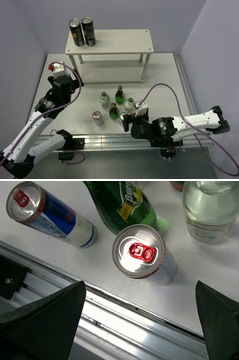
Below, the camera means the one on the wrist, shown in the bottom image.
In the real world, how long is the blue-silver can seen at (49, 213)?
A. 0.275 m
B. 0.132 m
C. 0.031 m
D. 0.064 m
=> B
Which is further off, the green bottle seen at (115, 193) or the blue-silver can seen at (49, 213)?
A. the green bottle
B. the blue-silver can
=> B
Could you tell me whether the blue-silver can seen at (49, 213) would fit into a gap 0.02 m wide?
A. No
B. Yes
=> A
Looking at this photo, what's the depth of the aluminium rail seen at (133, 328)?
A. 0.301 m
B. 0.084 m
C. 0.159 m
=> A
